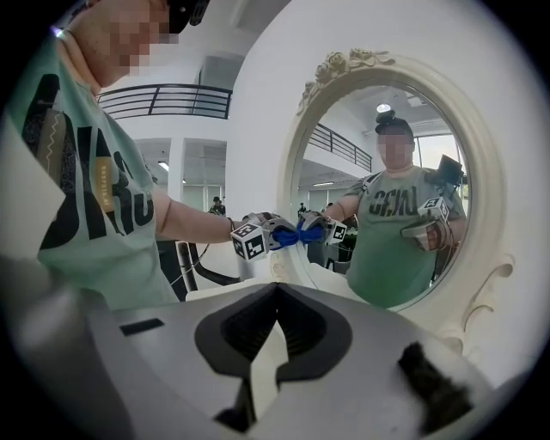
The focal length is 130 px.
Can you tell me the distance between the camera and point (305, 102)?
0.297 meters

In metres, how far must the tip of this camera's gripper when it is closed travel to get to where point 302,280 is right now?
0.334

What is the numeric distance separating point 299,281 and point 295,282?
2.7cm

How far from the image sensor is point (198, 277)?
2.194ft

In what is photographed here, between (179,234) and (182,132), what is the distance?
93.86 inches

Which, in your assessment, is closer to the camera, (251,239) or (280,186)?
(251,239)

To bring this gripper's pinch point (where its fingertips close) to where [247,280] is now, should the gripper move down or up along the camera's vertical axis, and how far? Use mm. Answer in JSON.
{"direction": "down", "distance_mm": 241}

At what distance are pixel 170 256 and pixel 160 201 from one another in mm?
506

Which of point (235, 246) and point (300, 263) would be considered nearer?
point (235, 246)

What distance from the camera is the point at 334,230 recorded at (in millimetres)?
394

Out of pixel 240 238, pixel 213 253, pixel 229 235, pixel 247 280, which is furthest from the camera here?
pixel 213 253

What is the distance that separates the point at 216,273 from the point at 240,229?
58.1cm

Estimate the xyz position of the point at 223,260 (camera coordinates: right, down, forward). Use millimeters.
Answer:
(-343, 262, 779)

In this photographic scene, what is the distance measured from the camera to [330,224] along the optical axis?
399 millimetres

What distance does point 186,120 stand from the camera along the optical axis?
164.8cm

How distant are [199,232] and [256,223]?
0.169 metres

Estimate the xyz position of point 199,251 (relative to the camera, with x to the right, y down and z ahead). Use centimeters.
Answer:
(-44.5, 18.0, 67.0)

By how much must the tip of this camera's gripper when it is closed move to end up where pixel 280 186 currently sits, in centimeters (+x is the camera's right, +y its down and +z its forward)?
(1.9, -17.1, 34.4)

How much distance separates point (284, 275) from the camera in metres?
0.475

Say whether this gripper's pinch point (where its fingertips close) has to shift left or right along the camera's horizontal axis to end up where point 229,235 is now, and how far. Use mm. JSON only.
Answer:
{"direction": "left", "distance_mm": 139}

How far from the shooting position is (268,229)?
348 mm

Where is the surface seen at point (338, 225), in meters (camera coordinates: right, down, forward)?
(0.200, 0.018, 0.404)

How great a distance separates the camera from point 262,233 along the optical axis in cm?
32.4

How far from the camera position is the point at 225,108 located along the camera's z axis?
203.0 cm

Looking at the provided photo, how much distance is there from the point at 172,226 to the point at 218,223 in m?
0.135

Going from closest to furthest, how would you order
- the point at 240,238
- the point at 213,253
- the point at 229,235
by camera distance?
the point at 240,238
the point at 229,235
the point at 213,253

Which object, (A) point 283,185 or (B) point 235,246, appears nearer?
(B) point 235,246
